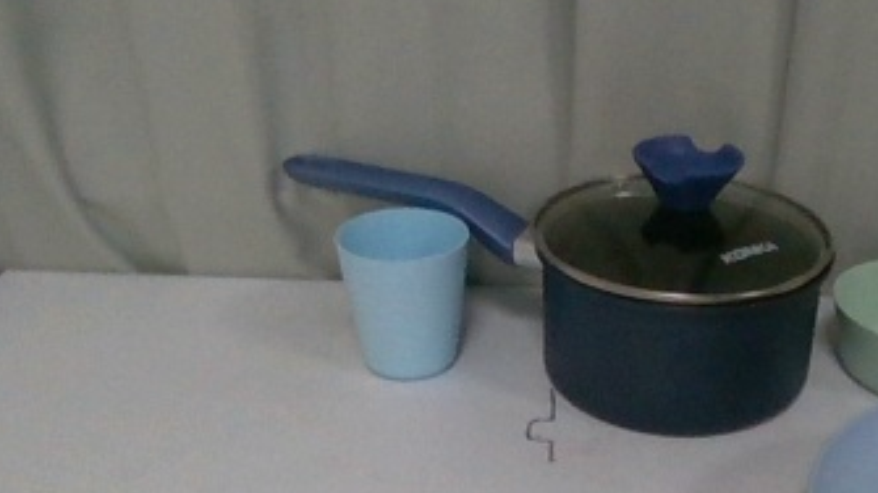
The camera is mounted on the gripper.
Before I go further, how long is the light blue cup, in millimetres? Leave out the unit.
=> 105
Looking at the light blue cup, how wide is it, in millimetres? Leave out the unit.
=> 64
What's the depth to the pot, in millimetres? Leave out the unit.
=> 551
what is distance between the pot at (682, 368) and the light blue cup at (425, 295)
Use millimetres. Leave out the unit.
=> 153
